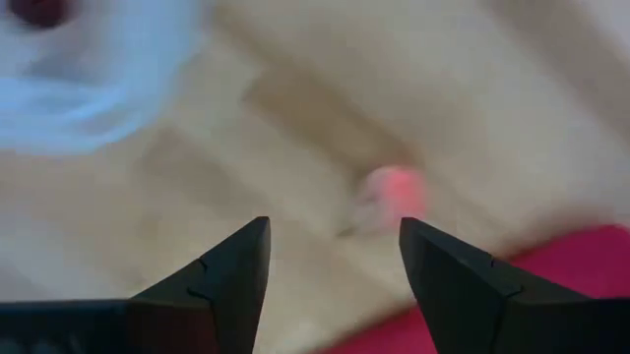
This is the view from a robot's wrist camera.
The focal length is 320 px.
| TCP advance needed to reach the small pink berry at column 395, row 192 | 1.4 in |
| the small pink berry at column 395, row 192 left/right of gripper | right |
